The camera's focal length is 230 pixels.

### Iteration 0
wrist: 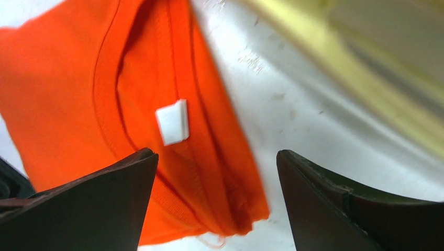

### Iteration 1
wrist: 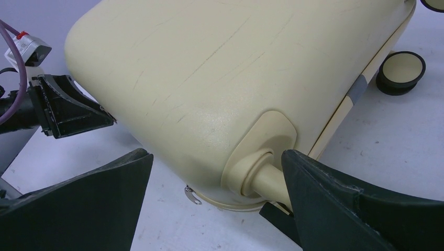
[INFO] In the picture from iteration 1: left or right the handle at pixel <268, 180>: right
